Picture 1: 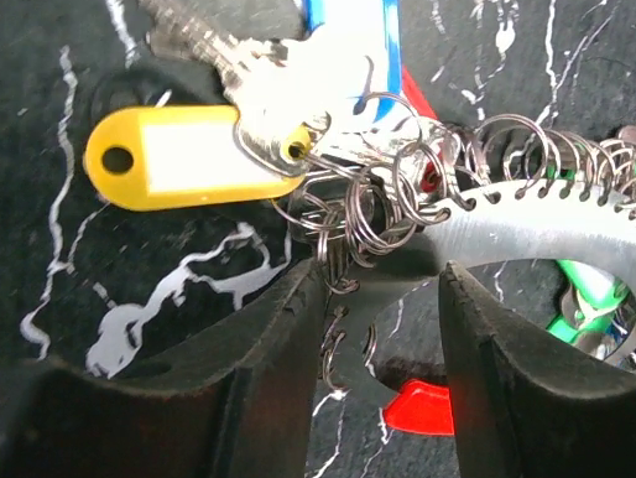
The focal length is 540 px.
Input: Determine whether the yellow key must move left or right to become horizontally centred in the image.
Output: right
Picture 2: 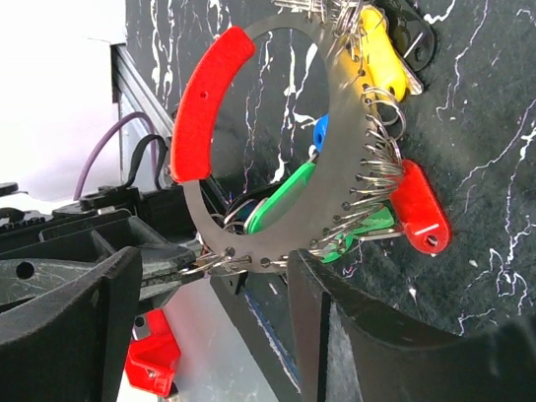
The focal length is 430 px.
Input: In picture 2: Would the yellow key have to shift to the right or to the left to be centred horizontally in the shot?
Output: left
